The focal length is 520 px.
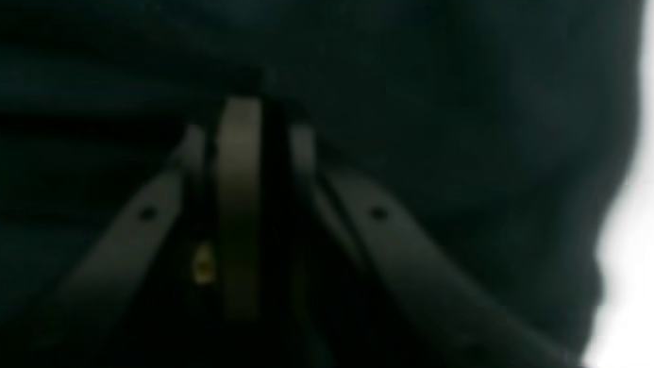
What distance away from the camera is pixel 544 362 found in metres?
0.058

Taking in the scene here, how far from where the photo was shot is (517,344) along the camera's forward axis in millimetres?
60

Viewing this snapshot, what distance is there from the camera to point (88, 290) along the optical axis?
0.211 ft

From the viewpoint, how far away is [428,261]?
0.073 m

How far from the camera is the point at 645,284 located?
0.181 metres

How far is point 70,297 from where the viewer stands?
2.45 inches

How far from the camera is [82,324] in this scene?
0.191ft

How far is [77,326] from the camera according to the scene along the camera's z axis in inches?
2.27

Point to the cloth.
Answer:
[133, 11]
